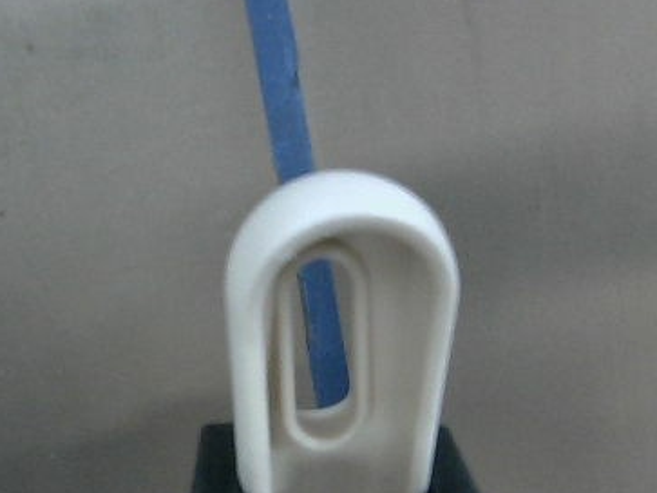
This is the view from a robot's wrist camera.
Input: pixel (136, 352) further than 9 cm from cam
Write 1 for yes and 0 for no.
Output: 1
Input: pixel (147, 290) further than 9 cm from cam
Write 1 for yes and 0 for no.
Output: 1
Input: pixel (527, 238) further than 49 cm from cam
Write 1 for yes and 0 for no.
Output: 0
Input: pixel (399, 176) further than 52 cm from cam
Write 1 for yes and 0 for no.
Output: 0
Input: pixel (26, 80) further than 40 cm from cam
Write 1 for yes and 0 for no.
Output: 0
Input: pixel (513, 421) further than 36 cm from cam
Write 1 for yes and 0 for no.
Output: 0
